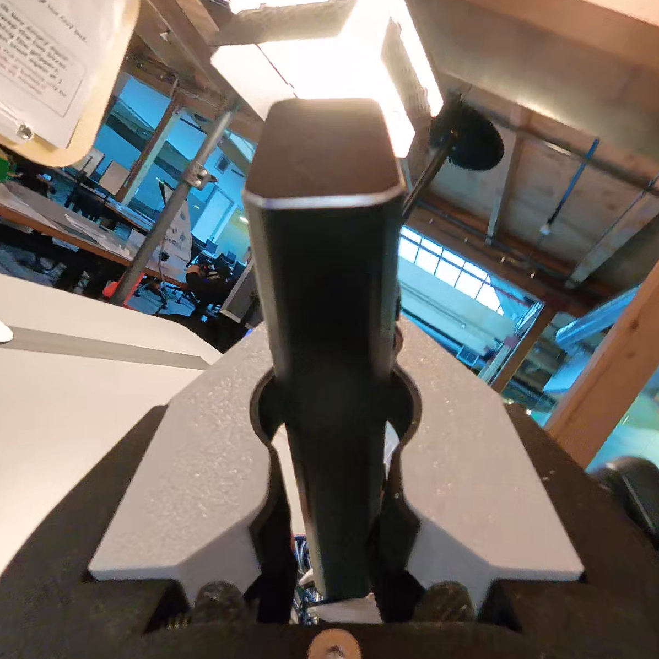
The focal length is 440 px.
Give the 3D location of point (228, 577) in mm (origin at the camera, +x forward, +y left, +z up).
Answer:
(67, 15, -39)

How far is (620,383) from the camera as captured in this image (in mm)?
1651

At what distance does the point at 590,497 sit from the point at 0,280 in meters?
0.619

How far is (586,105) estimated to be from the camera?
6.990 ft

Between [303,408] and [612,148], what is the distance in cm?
446.2

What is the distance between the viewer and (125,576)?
6.1 cm

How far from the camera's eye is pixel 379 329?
0.078m

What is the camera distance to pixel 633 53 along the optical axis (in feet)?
6.895

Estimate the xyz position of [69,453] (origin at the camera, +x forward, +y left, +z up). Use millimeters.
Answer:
(290, 171, -84)

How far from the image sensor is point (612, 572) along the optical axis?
6.0cm

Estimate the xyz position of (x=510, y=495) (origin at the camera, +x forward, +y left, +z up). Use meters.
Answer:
(0.072, -0.030, -0.028)

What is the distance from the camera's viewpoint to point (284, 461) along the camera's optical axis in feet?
1.699

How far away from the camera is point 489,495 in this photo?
72 millimetres

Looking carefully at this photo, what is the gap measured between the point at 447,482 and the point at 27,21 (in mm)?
513

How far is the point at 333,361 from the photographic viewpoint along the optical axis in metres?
0.082
